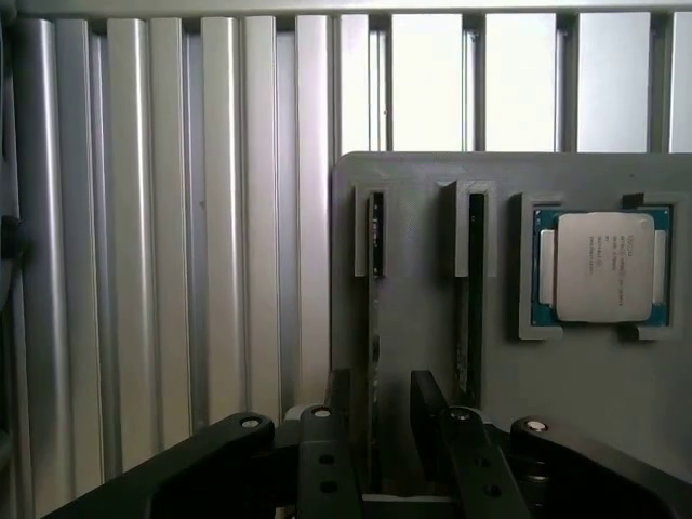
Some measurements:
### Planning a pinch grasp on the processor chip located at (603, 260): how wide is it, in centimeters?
3.8 cm

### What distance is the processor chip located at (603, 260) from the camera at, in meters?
0.161 m

